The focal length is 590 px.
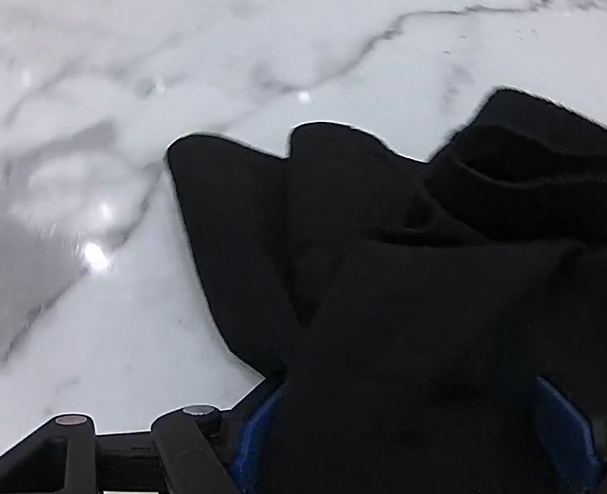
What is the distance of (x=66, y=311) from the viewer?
19.1cm

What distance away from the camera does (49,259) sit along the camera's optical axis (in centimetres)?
20.2

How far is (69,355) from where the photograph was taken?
0.18 m

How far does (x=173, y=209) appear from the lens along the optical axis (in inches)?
8.72

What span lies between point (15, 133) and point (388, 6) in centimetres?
22.4

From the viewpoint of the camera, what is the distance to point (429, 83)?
291 mm

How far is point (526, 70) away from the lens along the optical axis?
0.32m

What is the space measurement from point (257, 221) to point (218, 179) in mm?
26

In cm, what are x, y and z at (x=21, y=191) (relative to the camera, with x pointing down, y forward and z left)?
(-2.2, 22.0, 11.6)

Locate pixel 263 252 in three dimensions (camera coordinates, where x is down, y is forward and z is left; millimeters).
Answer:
(2, 190, 13)

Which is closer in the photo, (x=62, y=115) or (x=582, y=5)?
(x=62, y=115)

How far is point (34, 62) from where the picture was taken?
0.27 m

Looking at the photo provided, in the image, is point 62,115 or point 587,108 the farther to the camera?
point 587,108

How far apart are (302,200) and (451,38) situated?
7.22 inches

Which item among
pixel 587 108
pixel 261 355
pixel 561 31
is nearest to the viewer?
pixel 261 355

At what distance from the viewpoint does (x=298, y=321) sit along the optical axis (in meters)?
0.18

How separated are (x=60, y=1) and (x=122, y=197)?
0.17m

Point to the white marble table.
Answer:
(16,116)
